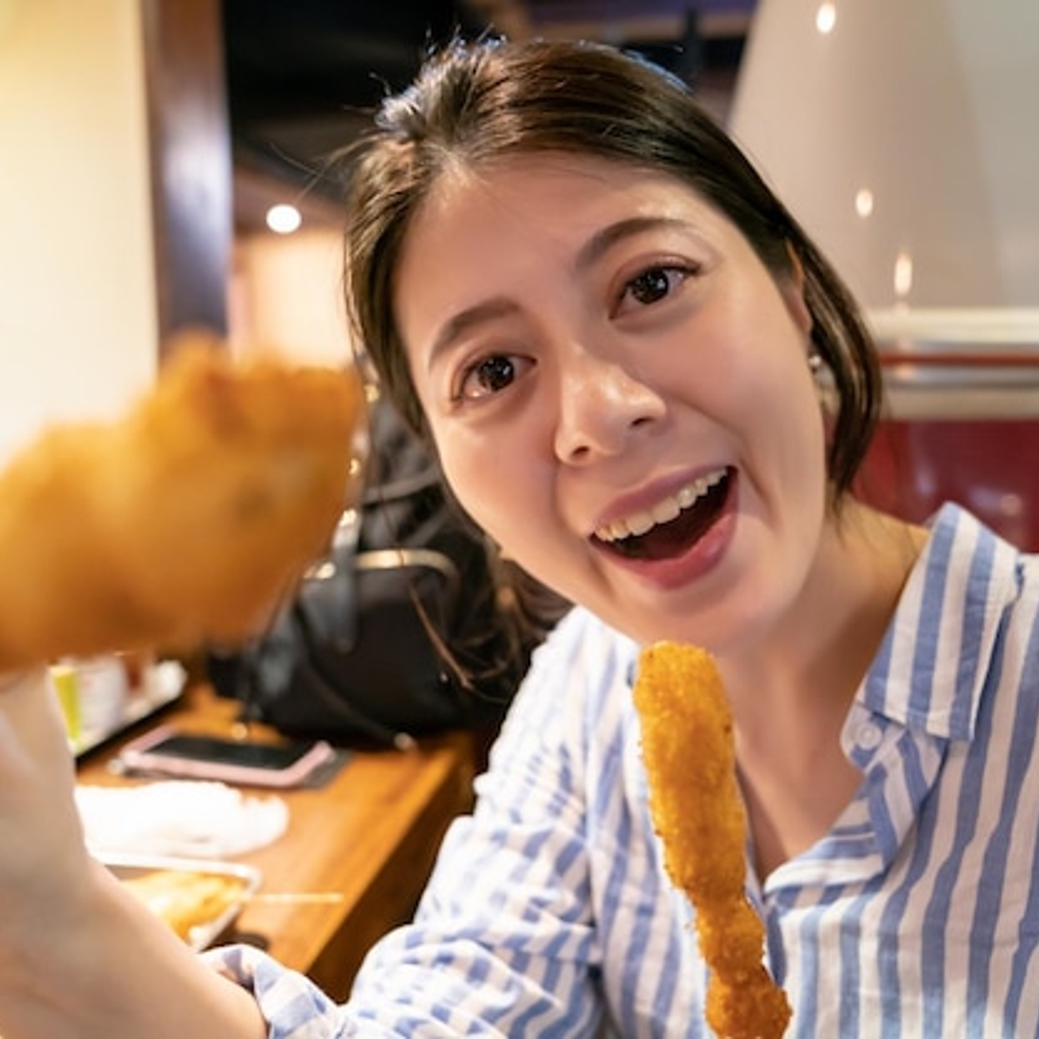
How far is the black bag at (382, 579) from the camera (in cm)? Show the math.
Endpoints: (420, 439), (247, 720)
Physical size ≈ 24.2 cm
Size in the image = √((420 − 247)² + (720 − 439)²) = 330 px
Focal length ≈ 1060 px
Depth = focal length × physical size / size in the image = 1060 × 24.2 / 330 = 77.7 cm
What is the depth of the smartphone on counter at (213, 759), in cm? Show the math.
Endpoints: (126, 748), (326, 764)
Physical size ≈ 13.9 cm
Size in the image = √((326 − 126)² + (764 − 748)²) = 201 px
Depth = focal length × physical size / size in the image = 1060 × 13.9 / 201 = 73.3 cm
